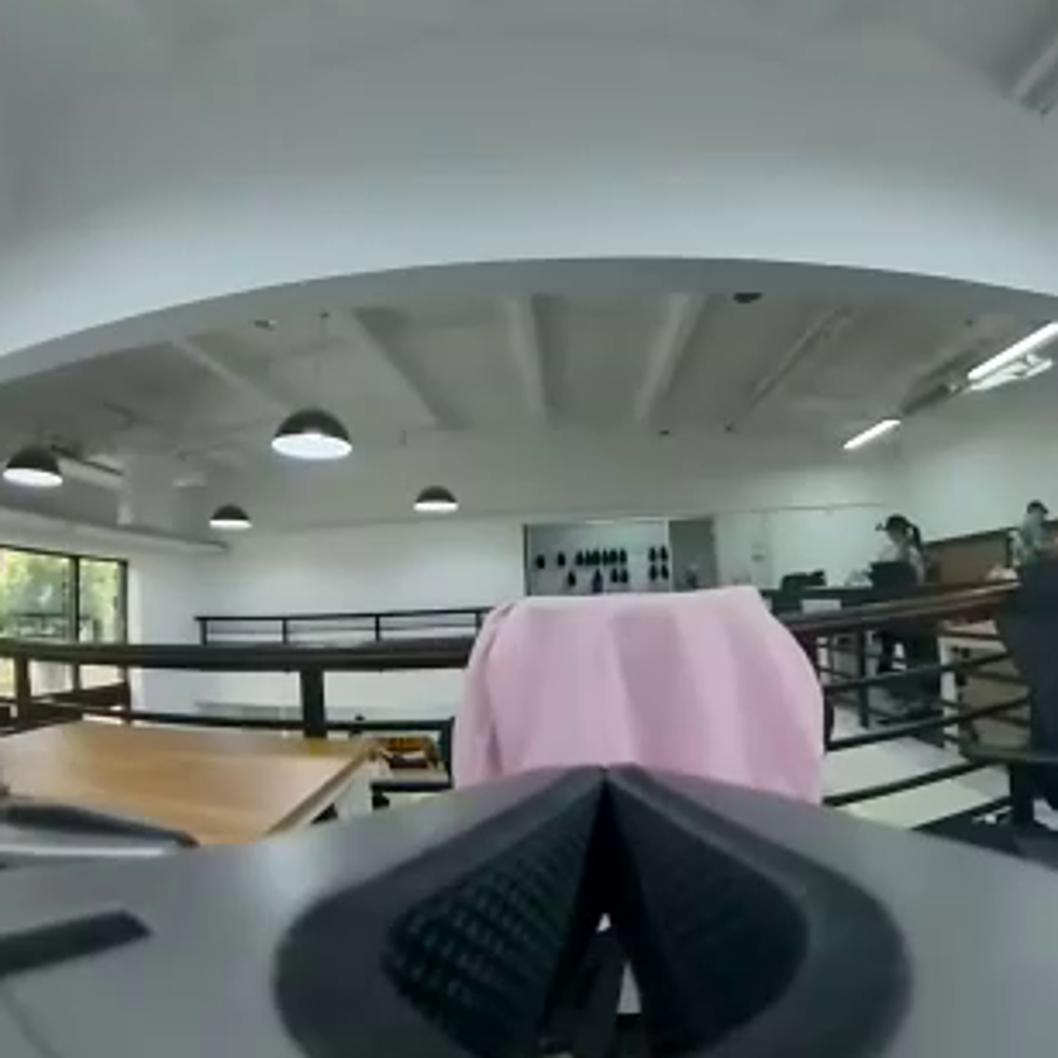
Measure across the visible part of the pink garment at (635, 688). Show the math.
Real span ≈ 40.7 cm
Endpoints: (462, 680), (820, 698)
Span in the image = sqrt((820 - 462)^2 + (698 - 680)^2) = 358 px
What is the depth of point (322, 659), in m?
1.416
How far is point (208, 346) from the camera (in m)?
4.040
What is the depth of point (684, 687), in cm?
52.3
